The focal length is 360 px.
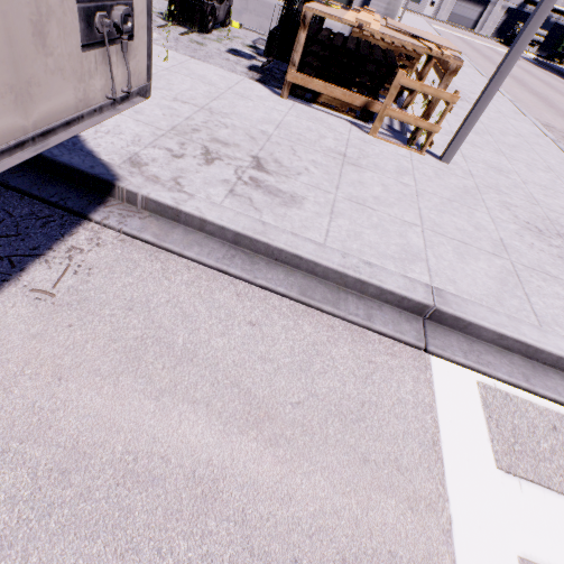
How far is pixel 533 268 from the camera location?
5.09 meters

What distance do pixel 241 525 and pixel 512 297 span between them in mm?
3877

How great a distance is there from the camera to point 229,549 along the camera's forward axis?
209cm

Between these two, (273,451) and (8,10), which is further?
(273,451)

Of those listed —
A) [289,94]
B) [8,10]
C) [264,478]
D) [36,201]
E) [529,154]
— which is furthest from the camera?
[529,154]

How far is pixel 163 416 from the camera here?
97.0 inches

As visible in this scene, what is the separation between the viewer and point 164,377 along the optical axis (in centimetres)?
266

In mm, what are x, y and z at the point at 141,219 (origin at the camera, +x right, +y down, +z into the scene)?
(-1504, -674, 3697)

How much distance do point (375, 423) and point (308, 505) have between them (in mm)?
863

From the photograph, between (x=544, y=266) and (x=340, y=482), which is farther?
(x=544, y=266)

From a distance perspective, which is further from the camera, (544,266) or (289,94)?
(289,94)

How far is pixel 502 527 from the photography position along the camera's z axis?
2713 millimetres

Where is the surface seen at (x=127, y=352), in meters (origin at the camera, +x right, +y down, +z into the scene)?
(-1.20, 0.54, 2.70)

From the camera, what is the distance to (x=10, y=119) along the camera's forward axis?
1527 millimetres

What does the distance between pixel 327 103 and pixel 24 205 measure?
6.35 metres

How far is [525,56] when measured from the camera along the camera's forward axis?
50.2 metres

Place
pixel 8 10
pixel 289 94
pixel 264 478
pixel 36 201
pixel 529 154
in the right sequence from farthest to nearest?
pixel 529 154
pixel 289 94
pixel 36 201
pixel 264 478
pixel 8 10

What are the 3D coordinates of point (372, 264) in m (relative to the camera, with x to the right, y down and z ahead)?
(0.97, -0.20, 4.00)

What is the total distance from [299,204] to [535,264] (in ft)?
11.1

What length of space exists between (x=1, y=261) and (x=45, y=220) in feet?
2.13

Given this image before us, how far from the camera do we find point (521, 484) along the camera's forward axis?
3.00 metres

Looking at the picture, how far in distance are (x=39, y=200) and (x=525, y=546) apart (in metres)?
5.00

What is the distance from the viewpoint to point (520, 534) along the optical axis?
2.72m
